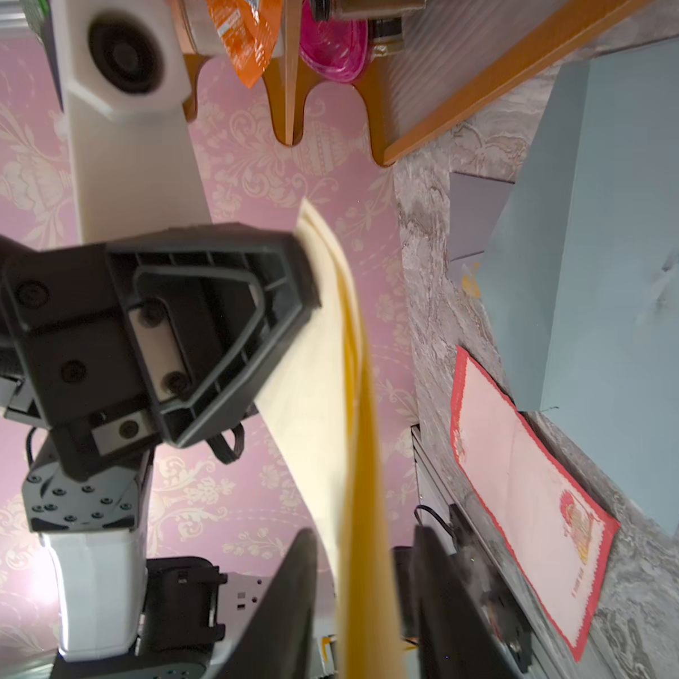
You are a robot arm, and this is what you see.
In the image from the wrist camera, what shift lines the gripper up on the sheet at 335,329?
(A) 0.6 centimeters to the left, 5.2 centimeters up
(B) 0.6 centimeters to the left, 5.2 centimeters down
A
How far past the fingertips, in the pointing direction, is the sheet at 335,329?
(A) 2.1 centimeters
(B) 1.0 centimeters
(C) 9.0 centimeters
(D) 4.3 centimeters
B
